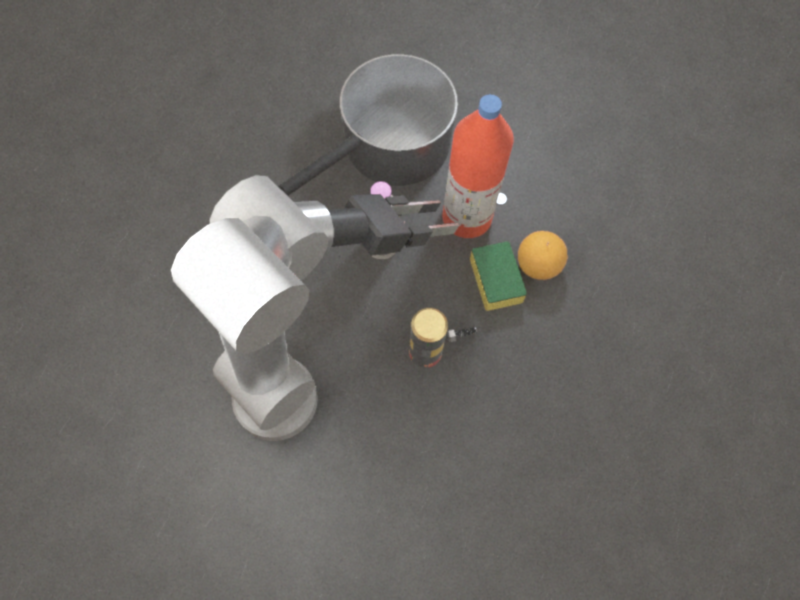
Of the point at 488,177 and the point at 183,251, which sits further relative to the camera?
the point at 488,177

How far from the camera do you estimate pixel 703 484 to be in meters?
1.085

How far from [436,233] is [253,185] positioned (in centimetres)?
30.8

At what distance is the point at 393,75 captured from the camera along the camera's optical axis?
4.239ft

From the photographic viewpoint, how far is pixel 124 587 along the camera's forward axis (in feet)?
3.337

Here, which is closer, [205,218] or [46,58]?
[205,218]

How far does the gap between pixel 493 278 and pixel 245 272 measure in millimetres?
555

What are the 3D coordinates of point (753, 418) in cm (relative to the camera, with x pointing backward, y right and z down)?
(-112.5, 55.9, 18.7)

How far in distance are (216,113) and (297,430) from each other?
631 millimetres

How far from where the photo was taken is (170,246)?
4.022ft

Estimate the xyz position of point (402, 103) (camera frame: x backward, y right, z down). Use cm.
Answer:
(-134.4, 0.5, -37.1)

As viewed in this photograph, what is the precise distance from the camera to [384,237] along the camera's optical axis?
0.946 metres

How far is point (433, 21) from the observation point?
1.427 meters

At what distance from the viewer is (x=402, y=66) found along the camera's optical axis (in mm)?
1271

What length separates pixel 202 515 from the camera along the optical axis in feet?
3.466

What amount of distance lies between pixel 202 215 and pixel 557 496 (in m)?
0.756

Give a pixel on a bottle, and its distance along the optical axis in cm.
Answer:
[477,168], 104.0 cm

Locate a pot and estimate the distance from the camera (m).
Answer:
[391,119], 1.330 m

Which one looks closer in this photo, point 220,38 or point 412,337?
point 412,337
